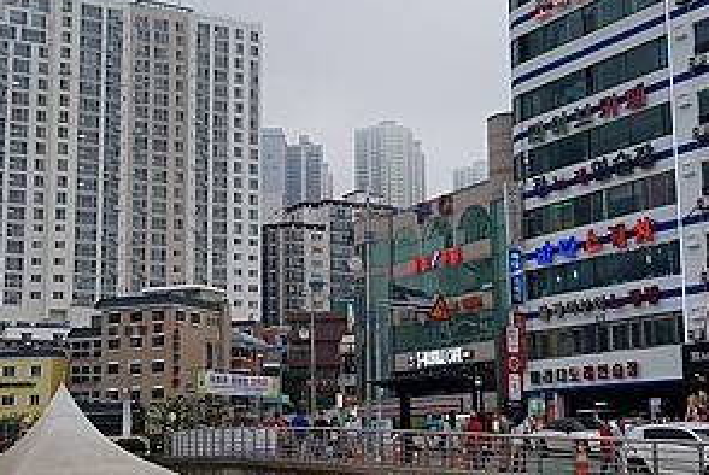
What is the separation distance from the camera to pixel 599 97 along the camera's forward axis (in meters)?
50.3

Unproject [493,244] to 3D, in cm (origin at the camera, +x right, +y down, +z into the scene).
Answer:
(739, 39, 6027)

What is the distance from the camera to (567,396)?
5157 cm

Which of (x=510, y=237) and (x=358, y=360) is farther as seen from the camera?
(x=358, y=360)

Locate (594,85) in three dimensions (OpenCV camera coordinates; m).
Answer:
(10.85, -6.87, 50.84)

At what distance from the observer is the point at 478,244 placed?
201ft

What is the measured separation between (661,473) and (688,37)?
1221 inches

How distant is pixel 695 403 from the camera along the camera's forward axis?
28.7 m

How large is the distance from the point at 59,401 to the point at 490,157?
47.2m

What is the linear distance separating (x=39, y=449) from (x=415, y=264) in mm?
48353

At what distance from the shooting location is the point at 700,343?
3955 cm

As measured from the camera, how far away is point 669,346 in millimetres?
45413

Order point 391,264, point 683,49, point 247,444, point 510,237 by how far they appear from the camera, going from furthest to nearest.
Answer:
point 391,264 → point 510,237 → point 683,49 → point 247,444

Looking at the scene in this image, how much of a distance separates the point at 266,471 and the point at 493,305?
33160mm

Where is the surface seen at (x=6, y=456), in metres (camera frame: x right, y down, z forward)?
(-5.68, 3.59, 19.11)

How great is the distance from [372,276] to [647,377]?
85.9 feet

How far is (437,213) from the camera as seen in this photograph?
65500mm

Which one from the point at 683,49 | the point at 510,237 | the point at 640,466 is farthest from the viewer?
the point at 510,237

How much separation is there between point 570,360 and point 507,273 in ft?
26.5

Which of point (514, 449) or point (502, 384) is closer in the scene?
point (514, 449)

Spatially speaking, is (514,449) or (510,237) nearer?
(514,449)

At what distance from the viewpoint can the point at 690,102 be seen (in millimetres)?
44973

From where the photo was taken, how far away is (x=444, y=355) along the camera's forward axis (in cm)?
6210
